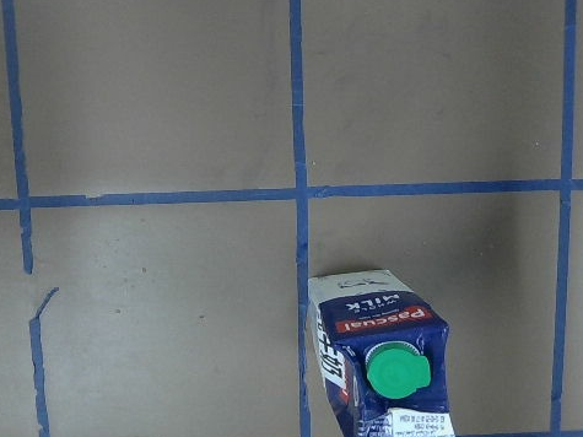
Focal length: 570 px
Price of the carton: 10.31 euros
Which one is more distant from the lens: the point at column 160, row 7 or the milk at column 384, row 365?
The point at column 160, row 7.
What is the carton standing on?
The carton is on a grey-brown surface marked with blue lines.
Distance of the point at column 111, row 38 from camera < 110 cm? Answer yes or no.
Yes.
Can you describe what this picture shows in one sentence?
A blue and white Pascual whole milk carton with a green cap stands on a grey-brown surface marked into a grid with blue tape.
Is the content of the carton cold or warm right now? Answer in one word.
Unknown
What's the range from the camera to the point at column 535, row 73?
50.1 cm.
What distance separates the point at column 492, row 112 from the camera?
50.4 cm.
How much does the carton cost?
10.31 euros
